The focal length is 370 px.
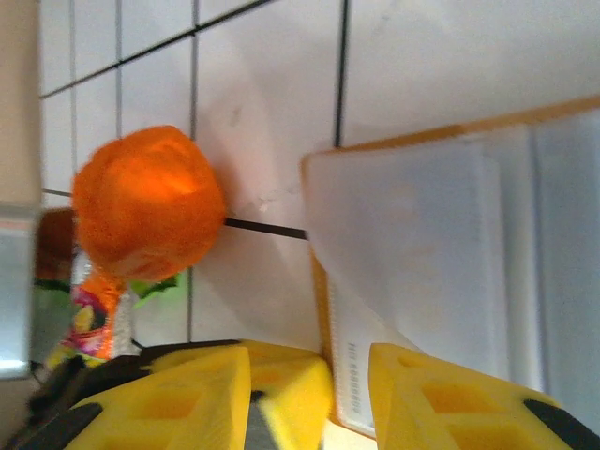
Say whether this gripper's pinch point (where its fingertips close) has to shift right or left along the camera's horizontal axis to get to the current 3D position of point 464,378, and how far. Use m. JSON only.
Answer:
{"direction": "right", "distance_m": 0.030}

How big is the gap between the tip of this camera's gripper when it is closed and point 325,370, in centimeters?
5.1

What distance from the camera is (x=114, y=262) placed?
0.149 meters

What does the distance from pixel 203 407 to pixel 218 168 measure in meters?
0.142

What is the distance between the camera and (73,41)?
0.324m

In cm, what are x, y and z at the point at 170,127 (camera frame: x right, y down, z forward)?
(-5.6, -4.4, 15.9)

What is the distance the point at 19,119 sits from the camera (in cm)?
45.2

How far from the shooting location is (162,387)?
0.071m

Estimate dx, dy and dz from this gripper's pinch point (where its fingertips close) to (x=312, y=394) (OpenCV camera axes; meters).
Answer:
(0.002, 0.022, 0.034)

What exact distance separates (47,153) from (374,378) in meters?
0.437

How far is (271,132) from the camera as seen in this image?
0.532 ft

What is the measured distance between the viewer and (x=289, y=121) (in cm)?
15.5

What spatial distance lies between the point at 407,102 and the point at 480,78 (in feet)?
0.074

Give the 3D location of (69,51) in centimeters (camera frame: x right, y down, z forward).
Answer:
(-20.7, -16.0, 33.0)

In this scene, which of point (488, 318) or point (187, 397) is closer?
point (187, 397)

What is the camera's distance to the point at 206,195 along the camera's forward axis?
0.522 feet

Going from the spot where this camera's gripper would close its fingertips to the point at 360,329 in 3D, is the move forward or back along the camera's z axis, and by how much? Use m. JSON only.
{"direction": "forward", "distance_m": 0.041}

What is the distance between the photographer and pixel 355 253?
134mm

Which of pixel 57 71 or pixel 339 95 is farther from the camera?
pixel 57 71

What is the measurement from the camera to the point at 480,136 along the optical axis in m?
0.101

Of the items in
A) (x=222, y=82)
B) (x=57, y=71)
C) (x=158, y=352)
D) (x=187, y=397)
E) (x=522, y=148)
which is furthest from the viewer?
(x=57, y=71)

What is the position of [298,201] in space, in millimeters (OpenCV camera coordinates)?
(0, -12, 154)

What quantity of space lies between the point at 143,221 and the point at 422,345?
0.358 ft

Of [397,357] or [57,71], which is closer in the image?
[397,357]

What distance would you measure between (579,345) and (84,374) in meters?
0.152

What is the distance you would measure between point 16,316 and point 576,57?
0.150 meters

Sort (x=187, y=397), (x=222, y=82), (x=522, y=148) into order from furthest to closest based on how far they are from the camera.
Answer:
(x=222, y=82) → (x=522, y=148) → (x=187, y=397)
